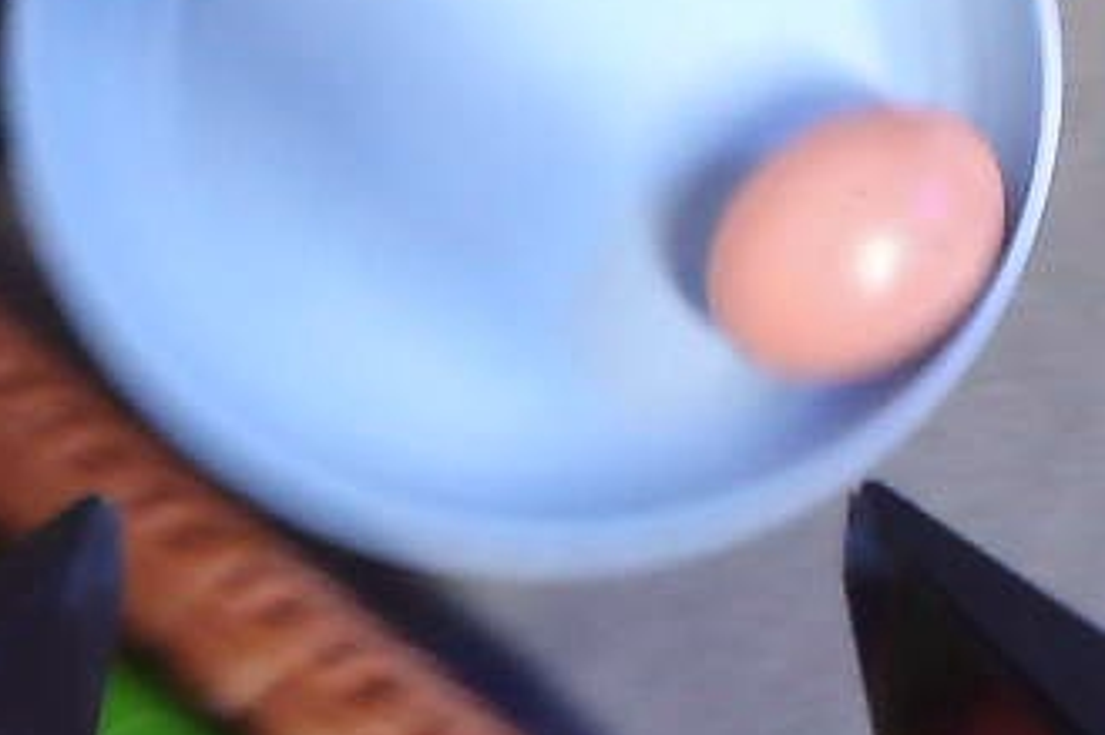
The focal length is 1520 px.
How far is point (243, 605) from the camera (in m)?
0.29
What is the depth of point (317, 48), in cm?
35.9
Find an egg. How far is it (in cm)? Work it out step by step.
Location: (854, 246)
Opposite edges: (713, 243), (1002, 243)
Size in pixels = 1002 - 713 = 289 px
Physical size: about 6.0 cm
Distance = focal length * physical size / size in pixels = 1520 * 6.0 / 289 = 31.6 cm
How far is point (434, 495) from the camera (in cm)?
32.2
